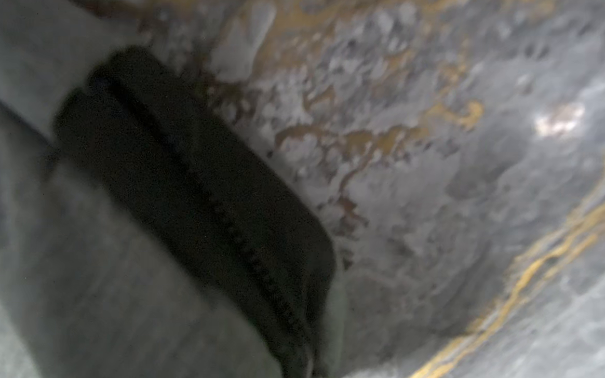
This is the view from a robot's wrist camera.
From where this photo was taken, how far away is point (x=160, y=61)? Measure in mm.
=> I'd estimate 71 mm.
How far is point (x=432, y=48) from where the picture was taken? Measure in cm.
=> Estimated at 6.5 cm.
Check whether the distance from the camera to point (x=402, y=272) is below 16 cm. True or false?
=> True.
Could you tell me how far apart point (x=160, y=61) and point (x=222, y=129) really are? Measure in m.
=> Roughly 0.017 m.
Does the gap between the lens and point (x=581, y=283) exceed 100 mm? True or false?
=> False.
